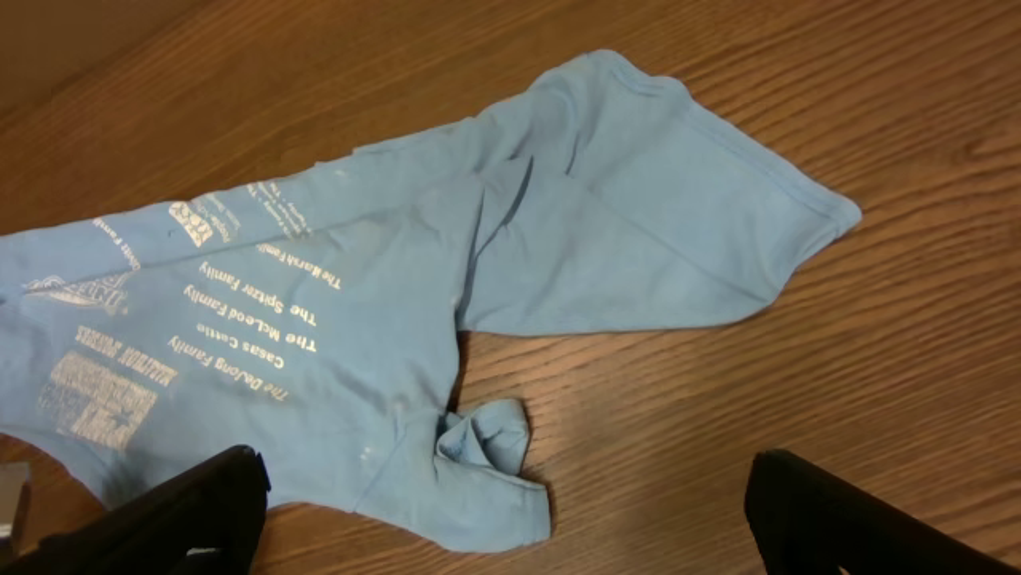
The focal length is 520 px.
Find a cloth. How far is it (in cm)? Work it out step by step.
Location: (240, 317)
Opposite edges: (56, 456), (854, 206)
Span in pixels = sqrt((854 - 56)**2 + (456 - 206)**2) = 836 px
Real span ~ 57.3 cm
Depth = focal length * real span / span in pixels = 520 * 57.3 / 836 = 35.6 cm
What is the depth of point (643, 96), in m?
0.340
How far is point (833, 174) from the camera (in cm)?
30.6
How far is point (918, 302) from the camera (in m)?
0.283
